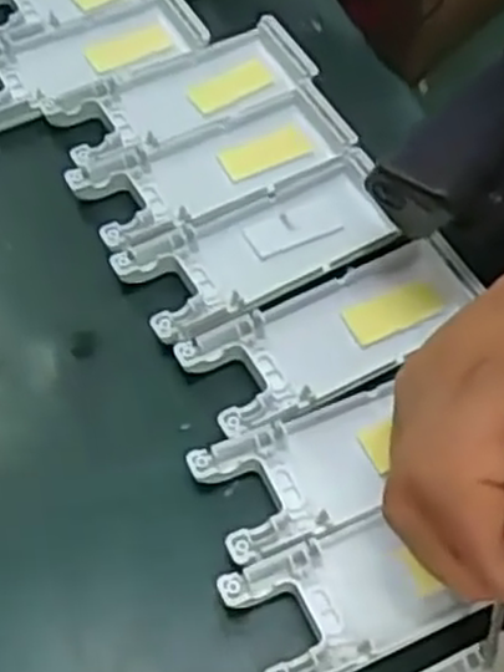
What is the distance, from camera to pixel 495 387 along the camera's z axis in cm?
22.0

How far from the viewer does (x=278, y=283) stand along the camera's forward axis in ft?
1.09

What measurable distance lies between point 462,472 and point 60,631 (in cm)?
12.8

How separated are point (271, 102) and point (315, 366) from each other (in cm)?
12.1

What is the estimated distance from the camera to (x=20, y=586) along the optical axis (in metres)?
0.27

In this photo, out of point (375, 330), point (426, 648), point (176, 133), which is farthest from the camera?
point (176, 133)

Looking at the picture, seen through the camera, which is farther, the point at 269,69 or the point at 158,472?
the point at 269,69

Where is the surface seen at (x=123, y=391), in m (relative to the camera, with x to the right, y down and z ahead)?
(-0.043, 0.019, 0.312)

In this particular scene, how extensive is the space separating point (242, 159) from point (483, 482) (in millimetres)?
190

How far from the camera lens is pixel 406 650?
264 mm

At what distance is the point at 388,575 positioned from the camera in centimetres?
27.8

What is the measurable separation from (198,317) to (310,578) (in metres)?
0.10

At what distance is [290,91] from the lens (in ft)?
1.24

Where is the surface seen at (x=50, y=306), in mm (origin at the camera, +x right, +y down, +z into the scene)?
(-71, -10, 329)

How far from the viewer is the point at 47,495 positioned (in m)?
0.29

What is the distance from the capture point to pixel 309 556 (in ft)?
0.91

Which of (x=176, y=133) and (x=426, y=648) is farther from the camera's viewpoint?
(x=176, y=133)

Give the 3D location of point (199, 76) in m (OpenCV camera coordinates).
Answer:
(-0.021, -0.105, 0.388)

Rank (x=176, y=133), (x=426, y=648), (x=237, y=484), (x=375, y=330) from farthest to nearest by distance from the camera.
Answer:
(x=176, y=133)
(x=375, y=330)
(x=237, y=484)
(x=426, y=648)

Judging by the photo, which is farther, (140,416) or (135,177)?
(135,177)

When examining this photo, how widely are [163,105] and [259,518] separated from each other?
177mm

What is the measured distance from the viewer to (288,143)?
37.0 cm

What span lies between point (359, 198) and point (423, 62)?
1.19 metres
